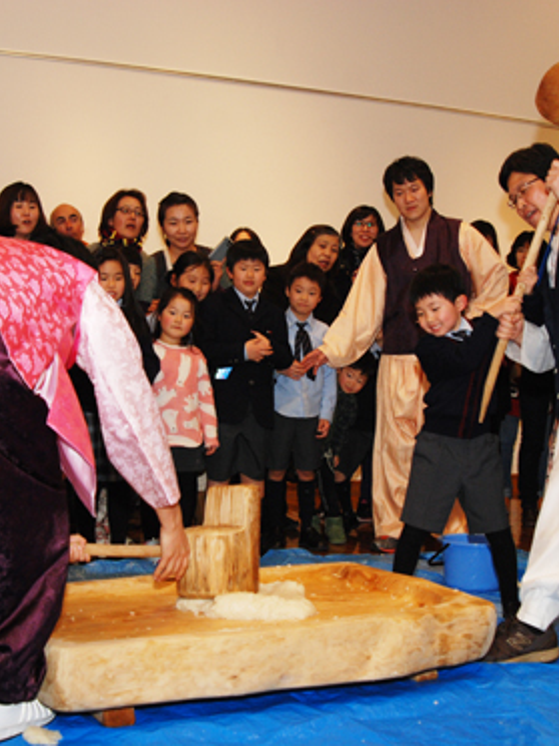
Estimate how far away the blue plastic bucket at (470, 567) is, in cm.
356.7
